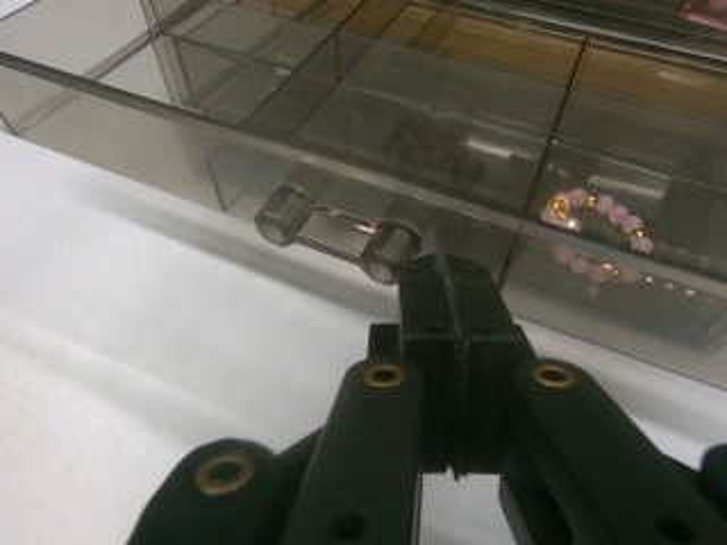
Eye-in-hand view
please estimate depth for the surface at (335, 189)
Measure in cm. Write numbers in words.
eleven centimetres
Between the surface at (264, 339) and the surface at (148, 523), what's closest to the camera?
the surface at (148, 523)
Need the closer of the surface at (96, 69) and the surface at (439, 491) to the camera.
the surface at (439, 491)
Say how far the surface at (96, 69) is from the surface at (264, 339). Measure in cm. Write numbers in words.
eleven centimetres
